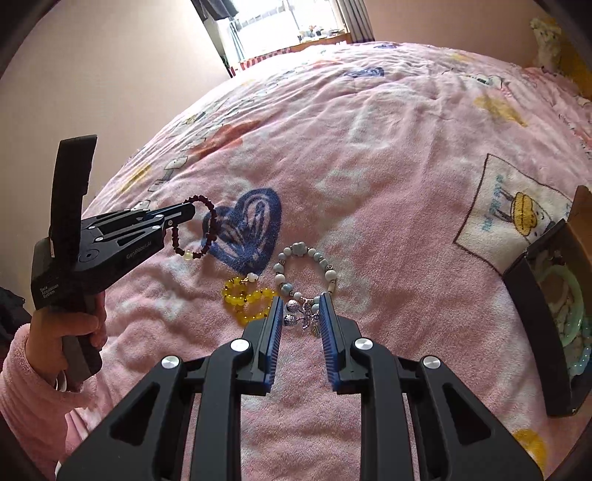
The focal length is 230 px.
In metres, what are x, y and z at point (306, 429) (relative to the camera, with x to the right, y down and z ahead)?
(0.006, 0.135, 0.126)

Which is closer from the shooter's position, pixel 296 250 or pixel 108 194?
pixel 296 250

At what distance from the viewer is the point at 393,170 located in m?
0.23

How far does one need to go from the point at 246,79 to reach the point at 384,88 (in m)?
0.65

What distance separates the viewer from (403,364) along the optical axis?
6.7 cm

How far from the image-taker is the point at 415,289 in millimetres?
156

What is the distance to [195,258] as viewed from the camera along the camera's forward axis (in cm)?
26.0

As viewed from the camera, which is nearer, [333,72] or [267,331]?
[267,331]

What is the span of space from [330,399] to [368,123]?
0.35m

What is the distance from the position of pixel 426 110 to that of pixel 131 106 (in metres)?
1.87

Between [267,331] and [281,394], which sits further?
[281,394]

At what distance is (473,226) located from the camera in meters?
0.16

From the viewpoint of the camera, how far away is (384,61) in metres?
0.52

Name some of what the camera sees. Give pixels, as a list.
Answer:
- dark open jewelry box (548,315)
- green bangle (570,296)
- yellow bead bracelet (246,296)
- dark red bracelet (196,229)
- pale blue bead bracelet (307,270)

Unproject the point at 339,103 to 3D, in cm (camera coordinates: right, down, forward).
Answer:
(8.1, -27.7, 38.2)

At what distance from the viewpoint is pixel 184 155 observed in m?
0.44

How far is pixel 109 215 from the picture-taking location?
0.565 feet

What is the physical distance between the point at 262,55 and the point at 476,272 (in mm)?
2348
